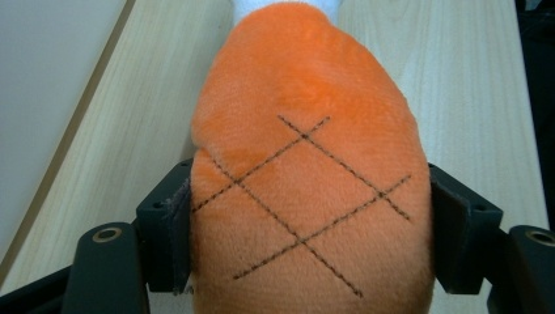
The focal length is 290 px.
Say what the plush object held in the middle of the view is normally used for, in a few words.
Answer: Playing or cuddling
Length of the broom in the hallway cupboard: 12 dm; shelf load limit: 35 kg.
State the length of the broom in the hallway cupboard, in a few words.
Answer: 12 dm
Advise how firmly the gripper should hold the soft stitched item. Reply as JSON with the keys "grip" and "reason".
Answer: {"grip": "gentle but secure", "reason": "the soft plush squashes easily"}
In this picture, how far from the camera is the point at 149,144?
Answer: 13.2 cm
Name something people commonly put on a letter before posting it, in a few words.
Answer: A postage stamp
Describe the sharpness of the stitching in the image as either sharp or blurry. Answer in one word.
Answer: Sharp
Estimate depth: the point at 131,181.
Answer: 12.7 cm
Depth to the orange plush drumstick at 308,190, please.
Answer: 6.2 cm
